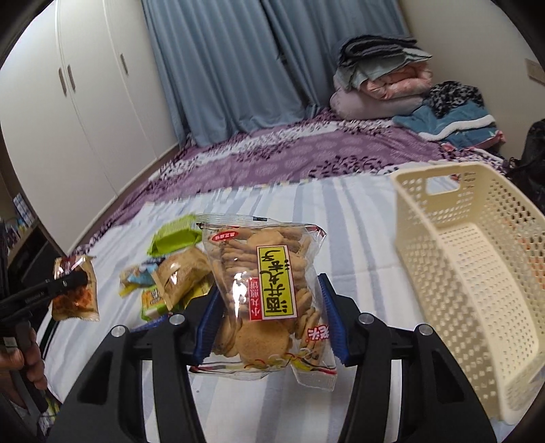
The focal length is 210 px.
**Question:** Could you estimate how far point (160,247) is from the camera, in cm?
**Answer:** Around 40.1 cm.

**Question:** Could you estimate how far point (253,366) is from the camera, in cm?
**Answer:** Around 7.9 cm.

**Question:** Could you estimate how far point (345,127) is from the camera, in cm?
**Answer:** Around 97.2 cm.

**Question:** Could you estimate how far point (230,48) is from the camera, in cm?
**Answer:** Around 101.0 cm.

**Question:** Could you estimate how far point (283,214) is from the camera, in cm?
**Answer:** Around 41.3 cm.

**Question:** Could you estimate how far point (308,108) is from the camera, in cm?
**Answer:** Around 123.1 cm.

